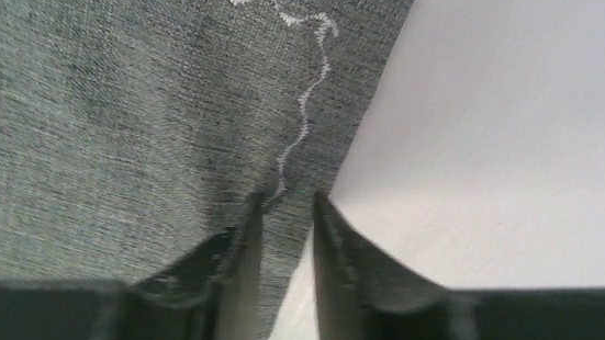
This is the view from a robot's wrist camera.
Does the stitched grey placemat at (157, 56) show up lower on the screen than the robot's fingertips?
no
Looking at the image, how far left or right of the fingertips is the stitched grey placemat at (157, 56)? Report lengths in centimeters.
4 cm to the left
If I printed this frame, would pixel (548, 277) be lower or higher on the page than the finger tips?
lower
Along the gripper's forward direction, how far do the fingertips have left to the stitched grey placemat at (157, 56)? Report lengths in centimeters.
2 cm
